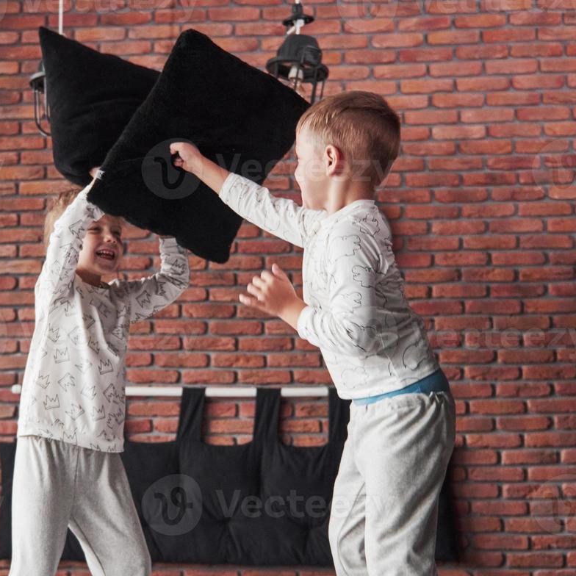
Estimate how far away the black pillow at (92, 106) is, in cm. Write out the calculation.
Opposite edges: (77, 40), (77, 185)
True size ≈ 34.7 cm
Apparent size = 185 − 40 = 145 px
Focal length ≈ 790 px
Depth = focal length × true size / apparent size = 790 × 34.7 / 145 = 189.1 cm
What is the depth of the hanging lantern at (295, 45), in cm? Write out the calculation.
Opposite edges: (300, 0), (270, 74)
True size ≈ 22.4 cm
Apparent size = √((300 − 270)² + (74 − 0)²) = 80 px
Depth = focal length × true size / apparent size = 790 × 22.4 / 80 = 221.2 cm
